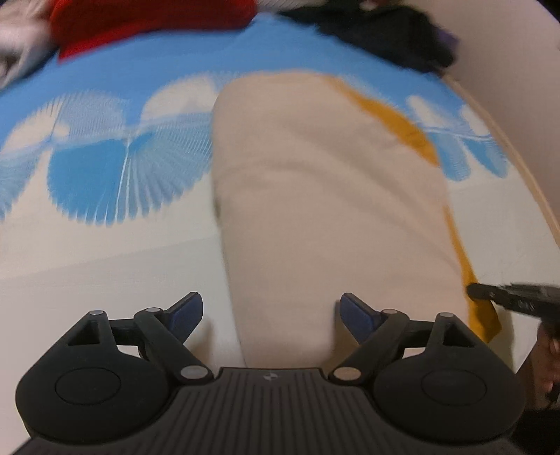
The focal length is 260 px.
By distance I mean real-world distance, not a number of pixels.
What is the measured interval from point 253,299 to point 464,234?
0.390 m

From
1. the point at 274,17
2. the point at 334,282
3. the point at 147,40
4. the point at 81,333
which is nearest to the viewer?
the point at 81,333

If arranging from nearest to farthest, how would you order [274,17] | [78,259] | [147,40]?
[78,259], [147,40], [274,17]

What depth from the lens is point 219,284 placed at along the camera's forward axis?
0.835 feet

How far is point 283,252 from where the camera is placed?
19.5 centimetres

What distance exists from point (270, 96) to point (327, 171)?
0.349 feet

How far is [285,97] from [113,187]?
0.231m

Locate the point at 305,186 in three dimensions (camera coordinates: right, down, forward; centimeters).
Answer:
(2.7, -4.1, 21.9)

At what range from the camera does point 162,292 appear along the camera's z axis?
238 mm

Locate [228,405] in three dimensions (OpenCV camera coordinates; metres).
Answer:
(-0.010, 0.038, 0.049)

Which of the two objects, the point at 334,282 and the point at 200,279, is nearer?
the point at 334,282

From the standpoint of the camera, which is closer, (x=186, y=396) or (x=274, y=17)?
(x=186, y=396)

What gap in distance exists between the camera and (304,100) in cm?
25.3

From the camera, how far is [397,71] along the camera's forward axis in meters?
0.681

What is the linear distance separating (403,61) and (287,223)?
90.5 cm

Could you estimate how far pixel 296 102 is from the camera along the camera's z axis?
0.251 m

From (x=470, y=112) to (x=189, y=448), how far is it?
1105mm

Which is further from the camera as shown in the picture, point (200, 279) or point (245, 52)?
point (245, 52)

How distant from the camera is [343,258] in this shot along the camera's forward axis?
19.8cm

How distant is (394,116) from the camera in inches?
12.52

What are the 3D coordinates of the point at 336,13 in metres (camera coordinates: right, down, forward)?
(0.239, -0.846, 0.715)

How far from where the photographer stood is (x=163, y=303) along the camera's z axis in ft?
0.764

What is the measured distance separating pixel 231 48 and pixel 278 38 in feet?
0.568
